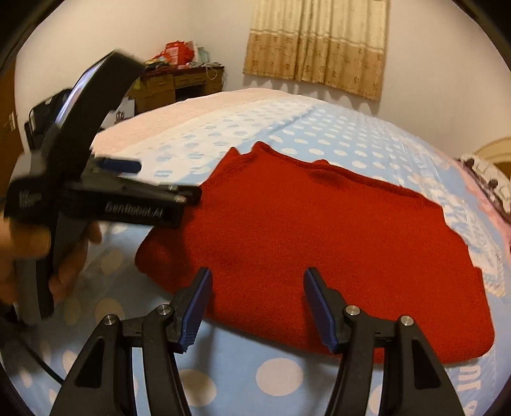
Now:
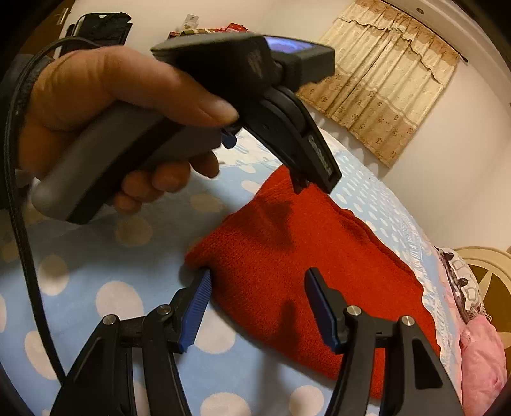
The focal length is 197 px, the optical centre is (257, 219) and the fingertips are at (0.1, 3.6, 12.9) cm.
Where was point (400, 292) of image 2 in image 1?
[411, 223]
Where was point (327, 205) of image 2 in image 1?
[291, 166]
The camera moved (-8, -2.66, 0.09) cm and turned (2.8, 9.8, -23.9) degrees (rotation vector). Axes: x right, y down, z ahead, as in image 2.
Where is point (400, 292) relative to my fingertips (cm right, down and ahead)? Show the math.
Match in image 1: (411, 223)
Lens distortion: too large to triangulate
Depth by eye ≈ 22.2 cm
Right of the camera ≈ 21.6 cm
Down from the camera ≈ 11.0 cm
From the fingertips = (right, down, depth) − fingertips = (21.6, 11.0, 22.2) − (0.1, 3.6, 12.9) = (21.5, 7.4, 9.3) cm
If I closed now, would that point be between the fingertips? no
